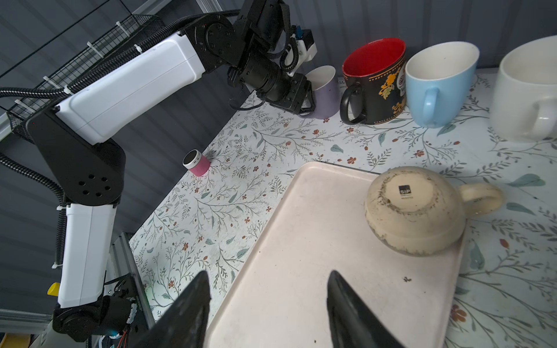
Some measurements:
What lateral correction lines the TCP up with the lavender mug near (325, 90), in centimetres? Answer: 11.6 cm right
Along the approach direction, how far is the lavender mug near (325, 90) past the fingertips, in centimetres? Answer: 39.1 cm
